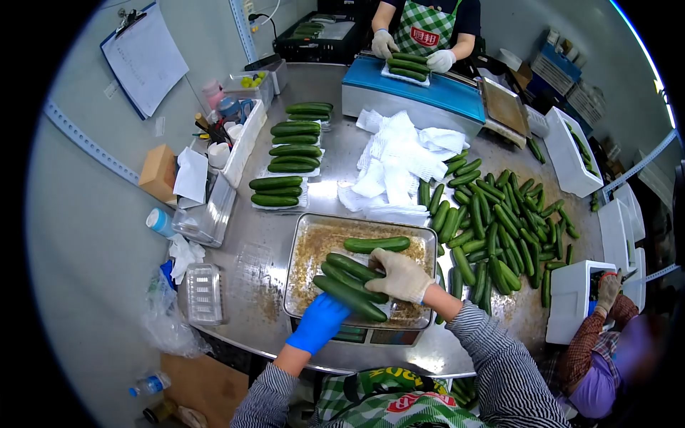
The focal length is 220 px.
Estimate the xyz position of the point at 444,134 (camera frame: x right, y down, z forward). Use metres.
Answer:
(0.289, -0.274, 0.651)

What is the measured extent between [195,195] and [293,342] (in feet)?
1.380

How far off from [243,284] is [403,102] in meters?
0.758

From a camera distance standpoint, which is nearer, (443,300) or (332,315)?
(443,300)

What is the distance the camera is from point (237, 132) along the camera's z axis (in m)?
0.624

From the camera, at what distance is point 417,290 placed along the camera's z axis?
1.133ft

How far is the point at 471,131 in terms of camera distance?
2.115 ft

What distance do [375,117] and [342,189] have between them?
0.283 meters

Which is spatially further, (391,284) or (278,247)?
(278,247)

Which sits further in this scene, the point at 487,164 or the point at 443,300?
the point at 487,164

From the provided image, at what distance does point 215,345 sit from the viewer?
50.5 cm

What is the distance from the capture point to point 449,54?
571 millimetres

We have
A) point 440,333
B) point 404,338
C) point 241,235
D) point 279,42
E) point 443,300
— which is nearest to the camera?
point 443,300

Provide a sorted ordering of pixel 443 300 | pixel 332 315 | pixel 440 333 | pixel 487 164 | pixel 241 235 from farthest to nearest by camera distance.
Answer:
pixel 487 164
pixel 241 235
pixel 440 333
pixel 332 315
pixel 443 300

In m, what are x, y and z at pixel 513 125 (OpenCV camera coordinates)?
(0.673, -0.396, 0.706)

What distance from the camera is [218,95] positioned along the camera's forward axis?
541 mm

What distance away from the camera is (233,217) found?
62.7 cm

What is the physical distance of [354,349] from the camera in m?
0.493

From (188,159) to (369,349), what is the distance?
27.43 inches

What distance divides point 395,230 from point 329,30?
145.0 centimetres

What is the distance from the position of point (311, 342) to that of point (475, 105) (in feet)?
2.774

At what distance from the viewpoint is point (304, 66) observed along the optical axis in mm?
1027

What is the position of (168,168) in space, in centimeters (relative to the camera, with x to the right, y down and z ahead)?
(-53.2, -13.5, 43.1)
